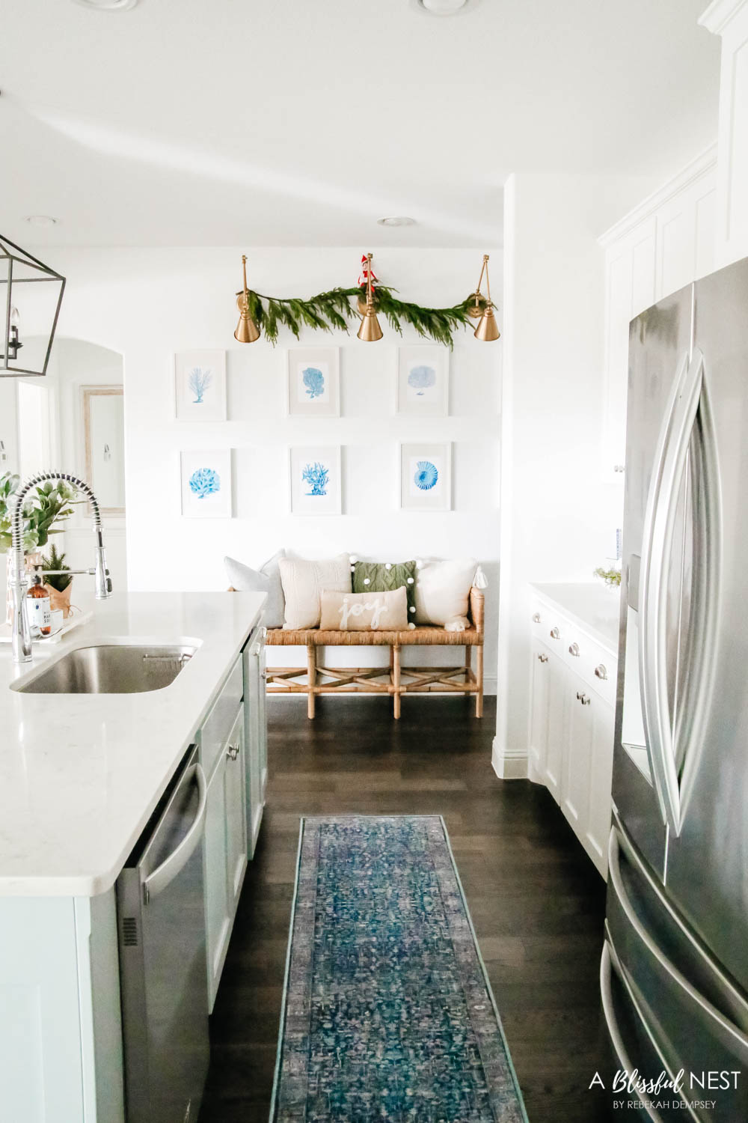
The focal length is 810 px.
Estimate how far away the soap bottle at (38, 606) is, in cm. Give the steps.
Endpoints: (36, 574), (41, 637)
True size ≈ 18.5 cm
Size in pixels = sqrt((41 - 36)^2 + (637 - 574)^2) = 63 px
Distance from the camera = focal length * true size / size in pixels = 810 * 18.5 / 63 = 237.9 cm
